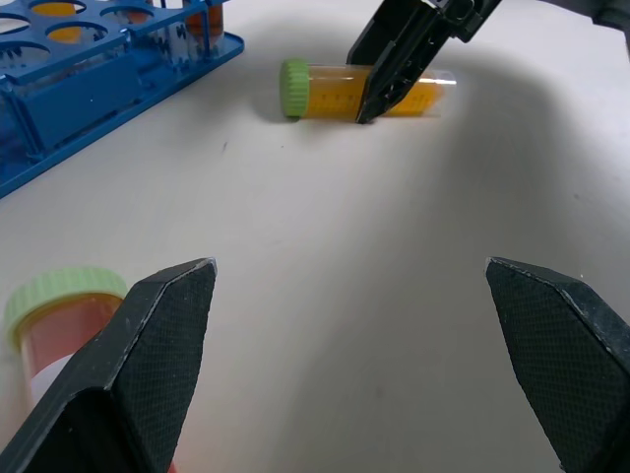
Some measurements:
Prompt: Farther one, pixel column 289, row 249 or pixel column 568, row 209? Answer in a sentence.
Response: Pixel column 568, row 209 is more distant.

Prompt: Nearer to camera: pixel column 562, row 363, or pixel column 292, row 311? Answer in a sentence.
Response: Pretty sure it's pixel column 562, row 363.

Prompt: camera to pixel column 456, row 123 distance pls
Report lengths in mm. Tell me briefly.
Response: Looks like 258 mm.

